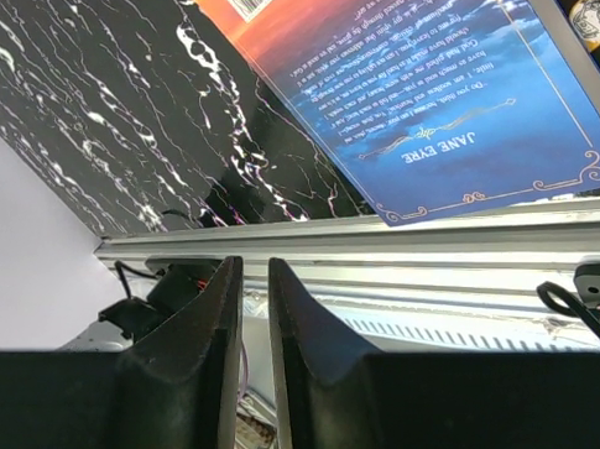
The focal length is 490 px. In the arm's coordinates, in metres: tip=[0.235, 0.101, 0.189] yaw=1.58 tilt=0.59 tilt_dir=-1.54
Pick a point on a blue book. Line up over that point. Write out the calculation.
Blue book: pixel (382, 16)
Going straight down, the gripper lands at: (421, 50)
Error right in the picture ≈ -0.021 m
Error up in the picture ≈ 0.010 m
Picture right, in the arm's axes = (cos(yaw), sin(yaw)) = (cos(1.58), sin(1.58)) = (-0.009, 1.000)
Picture up, in the arm's axes = (-sin(yaw), cos(yaw)) = (-1.000, -0.009)
Move = error right × picture right + error up × picture up = -0.021 × (-0.009, 1.000) + 0.010 × (-1.000, -0.009) = (-0.010, -0.021) m
New position = tip + move = (0.235, 0.101) + (-0.010, -0.021) = (0.225, 0.080) m
Distance to move = √((-0.010)² + (-0.021)²) = 0.023 m
Lined up to begin with (within 0.02 m)? 0.023 ≥ 0.02, so no
